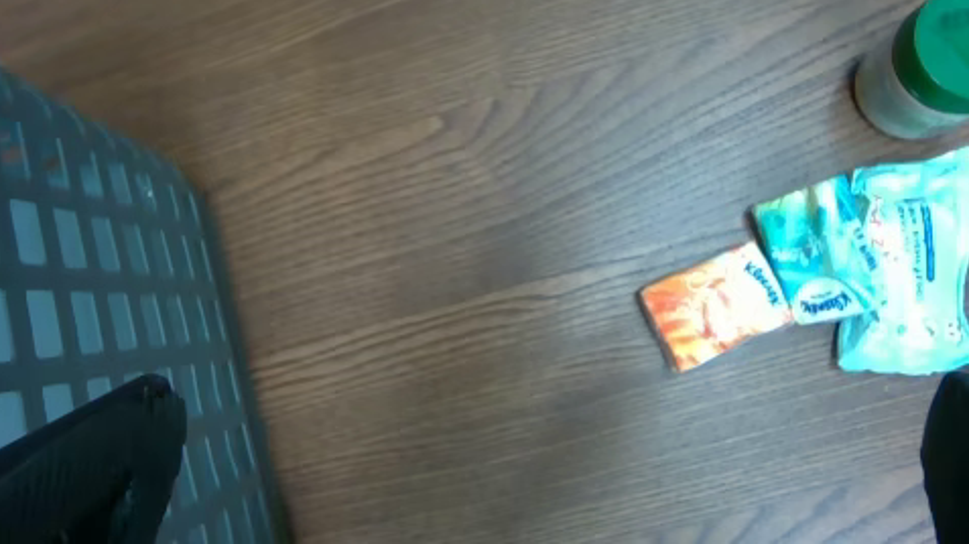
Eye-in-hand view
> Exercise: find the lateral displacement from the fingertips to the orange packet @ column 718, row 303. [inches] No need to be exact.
Approximately 4 in to the right.
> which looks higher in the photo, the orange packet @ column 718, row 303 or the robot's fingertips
In the photo, the orange packet @ column 718, row 303 appears higher than the robot's fingertips.
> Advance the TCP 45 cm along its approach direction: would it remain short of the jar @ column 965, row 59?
no
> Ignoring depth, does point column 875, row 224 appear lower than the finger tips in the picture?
No.
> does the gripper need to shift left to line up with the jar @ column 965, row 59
no
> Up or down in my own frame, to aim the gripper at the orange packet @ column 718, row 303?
Move down.
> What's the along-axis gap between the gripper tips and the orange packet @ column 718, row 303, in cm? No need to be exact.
24 cm along the approach axis.
